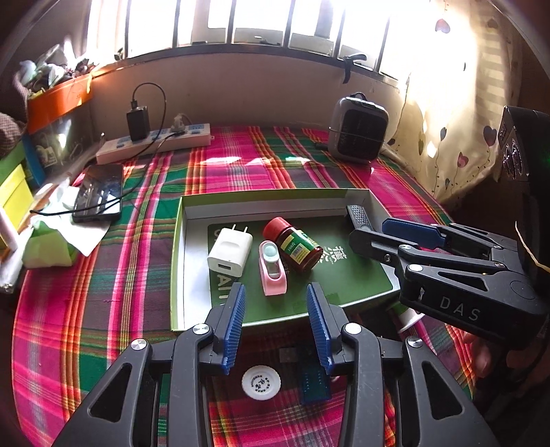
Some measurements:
Question: If the arm slides the heater to the right in the image, does that move it away from or toward the cap at pixel <260, 382>?
Answer: Away from

Question: Which of the heater or the power strip would a right-to-left scan of the image pass over first?
Answer: The heater

Question: Does the cap at pixel <260, 382> fail to be nearer the camera than the charger?
Answer: No

Question: If the photo is rotated 180 degrees, on which side of the power strip does the pink clip appear, left or right?
Answer: Left

Question: Would swinging the camera right bring the tray at pixel <177, 248> closer to the middle of the image?
Answer: No

